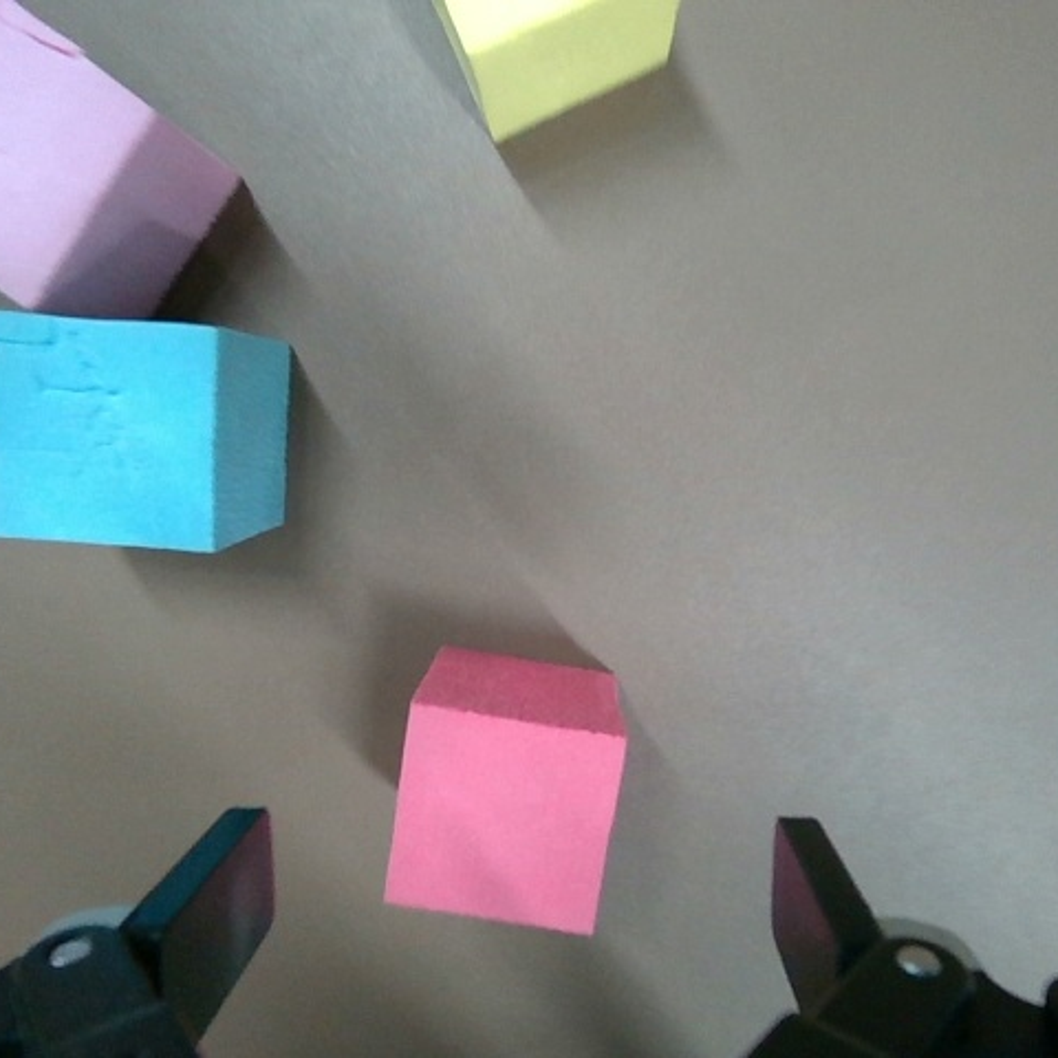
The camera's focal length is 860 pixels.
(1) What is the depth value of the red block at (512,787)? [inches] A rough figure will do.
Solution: around 9 inches
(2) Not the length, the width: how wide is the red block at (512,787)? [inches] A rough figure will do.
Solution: around 2 inches
